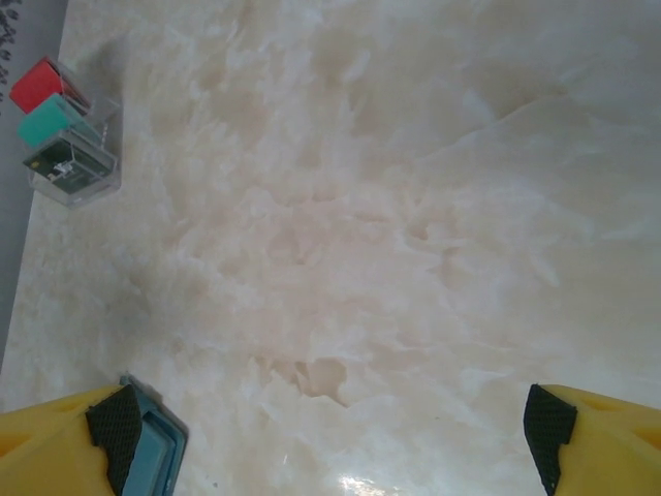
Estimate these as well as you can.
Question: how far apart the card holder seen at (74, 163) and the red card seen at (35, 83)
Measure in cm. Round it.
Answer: 9

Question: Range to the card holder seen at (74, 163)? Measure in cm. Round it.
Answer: 40

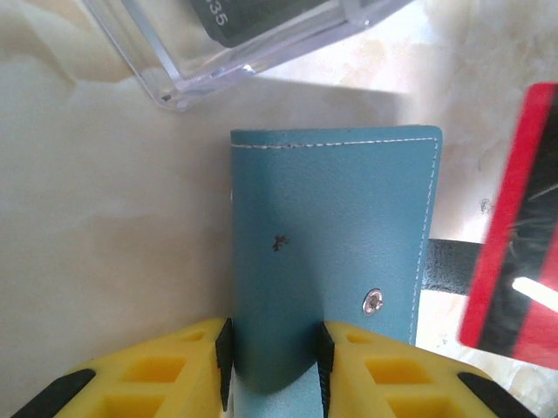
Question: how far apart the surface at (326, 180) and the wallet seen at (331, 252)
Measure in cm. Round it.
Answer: 2

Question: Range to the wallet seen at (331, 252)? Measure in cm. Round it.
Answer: 9

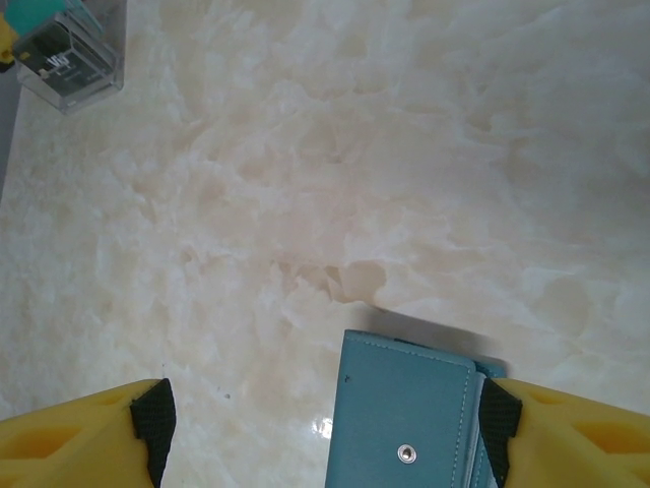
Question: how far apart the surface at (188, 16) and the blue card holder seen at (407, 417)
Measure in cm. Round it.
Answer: 35

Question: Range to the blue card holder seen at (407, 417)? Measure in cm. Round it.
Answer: 19

